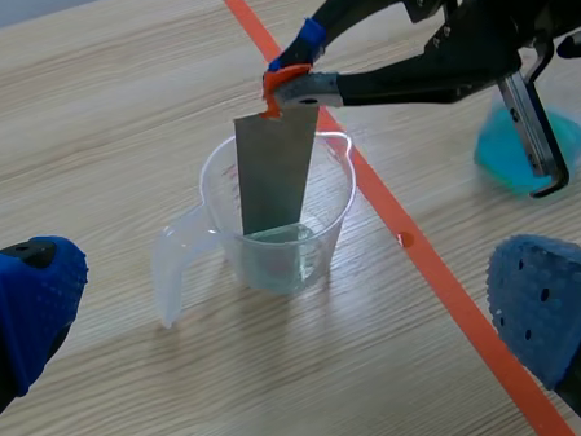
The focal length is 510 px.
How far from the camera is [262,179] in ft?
0.969

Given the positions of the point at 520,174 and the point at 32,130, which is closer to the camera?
the point at 520,174

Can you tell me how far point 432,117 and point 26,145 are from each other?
1.178 ft

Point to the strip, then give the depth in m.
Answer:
[277,168], 0.289 m

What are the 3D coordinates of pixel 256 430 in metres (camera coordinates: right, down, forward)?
(-0.021, 0.130, 0.306)

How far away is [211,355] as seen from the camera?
0.332 metres

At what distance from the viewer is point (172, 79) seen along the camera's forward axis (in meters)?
0.484

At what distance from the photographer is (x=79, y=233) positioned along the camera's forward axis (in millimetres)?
382

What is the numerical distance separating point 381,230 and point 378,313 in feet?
0.224

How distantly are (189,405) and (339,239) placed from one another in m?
0.160

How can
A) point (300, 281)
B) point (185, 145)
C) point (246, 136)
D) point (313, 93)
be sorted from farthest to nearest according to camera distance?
point (185, 145) > point (300, 281) > point (246, 136) > point (313, 93)

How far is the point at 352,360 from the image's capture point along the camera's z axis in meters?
0.333

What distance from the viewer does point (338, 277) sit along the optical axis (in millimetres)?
367

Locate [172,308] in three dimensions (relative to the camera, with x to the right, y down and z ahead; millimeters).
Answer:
(-80, 62, 340)

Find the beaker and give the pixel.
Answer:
(274,255)

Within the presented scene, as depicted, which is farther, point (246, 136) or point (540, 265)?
point (246, 136)

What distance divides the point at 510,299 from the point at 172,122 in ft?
1.282

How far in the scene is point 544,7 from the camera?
19.4 cm

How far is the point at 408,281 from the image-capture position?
36.7 centimetres
